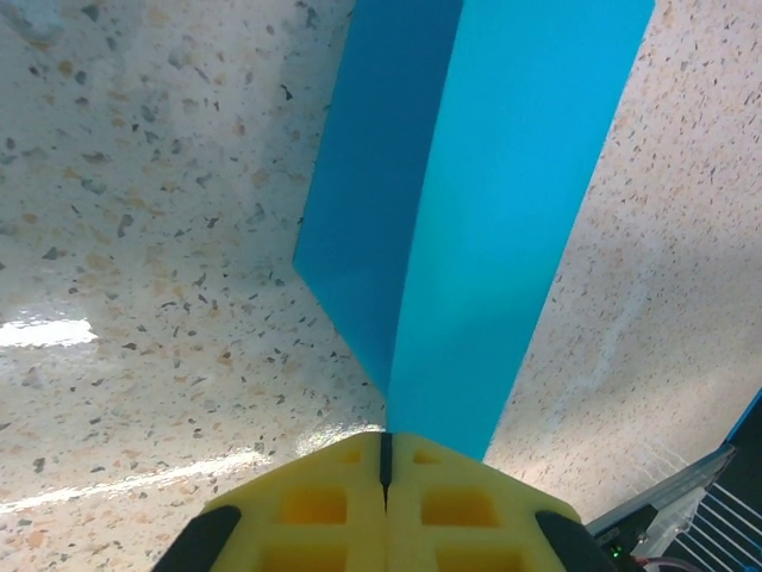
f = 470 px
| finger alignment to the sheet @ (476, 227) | Right: 1.8 cm, then up: 3.9 cm |
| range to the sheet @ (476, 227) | 9.7 cm |
